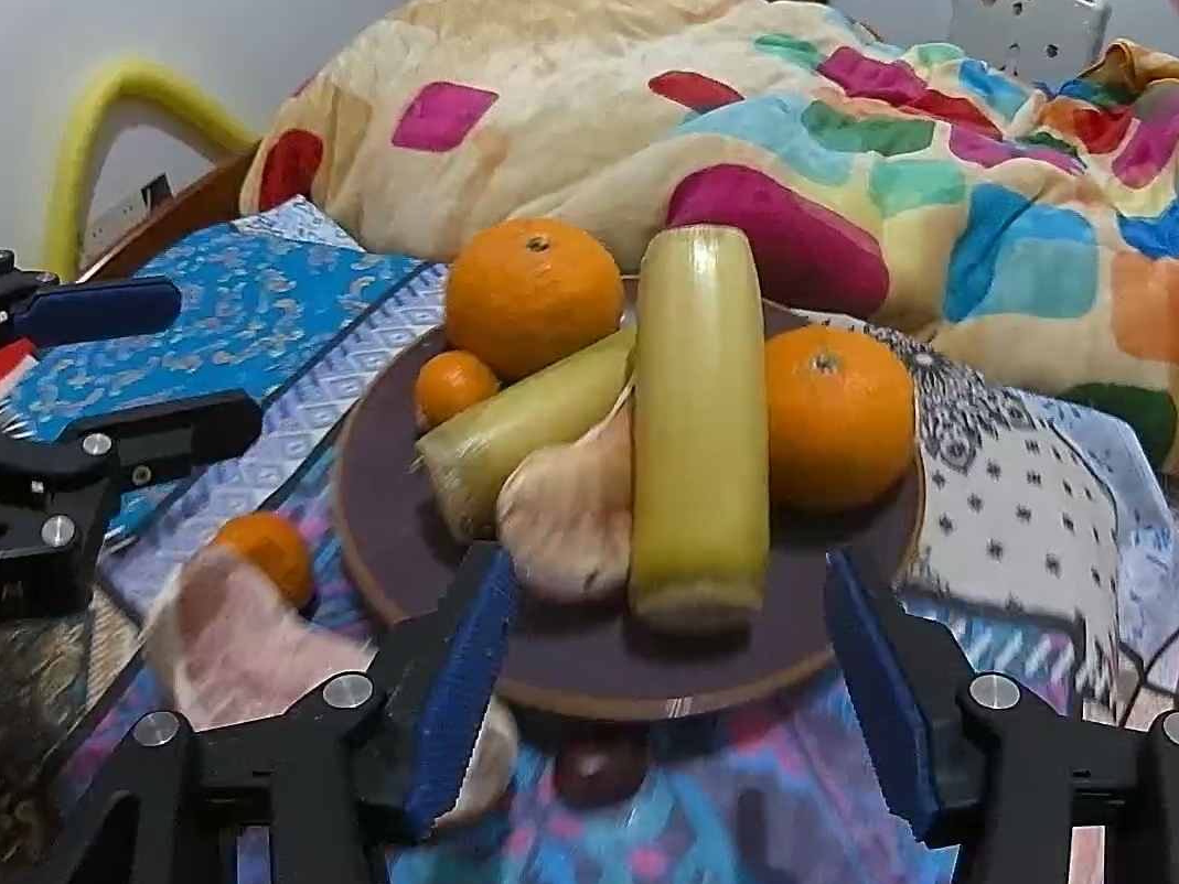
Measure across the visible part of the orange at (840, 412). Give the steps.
True size ≈ 5.6 cm
Edge pixels: (837, 329), (845, 508)
Size in pixels = √((845 − 837)² + (508 − 329)²) = 179 px
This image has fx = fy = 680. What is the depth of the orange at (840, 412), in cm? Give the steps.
Distance = focal length × true size ÷ size in pixels = 680 × 5.6 ÷ 179 = 21.3 cm
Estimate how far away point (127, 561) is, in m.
0.190
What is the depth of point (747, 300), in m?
0.192
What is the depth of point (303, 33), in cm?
127.6
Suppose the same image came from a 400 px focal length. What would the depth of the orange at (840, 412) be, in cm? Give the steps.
Distance = focal length × true size ÷ size in pixels = 400 × 5.6 ÷ 179 = 12.5 cm
